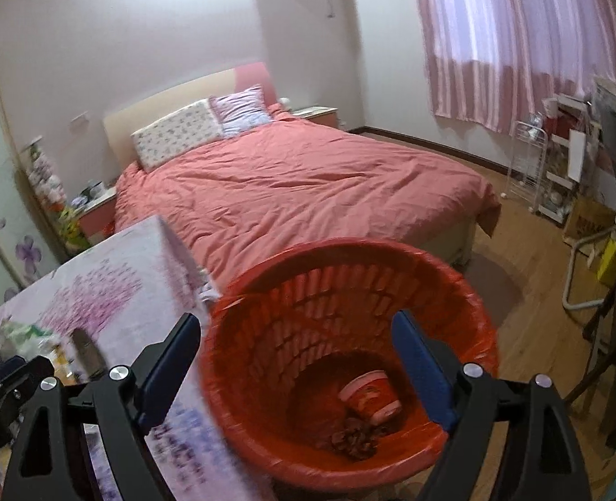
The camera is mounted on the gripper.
the surface at (322, 111) distance to camera: 2229 millimeters
relative depth the cup at (372, 400) wrt the red basket at (469, 308): 154 millimeters
the surface at (112, 336) range from camera: 254 millimeters
the surface at (189, 161) camera distance: 1630 millimeters
the surface at (424, 237) observed depth: 793 millimeters
3D dist the red basket at (469, 308) to the cup at (372, 400): 241 millimeters
the surface at (367, 410) camera depth: 368 millimeters
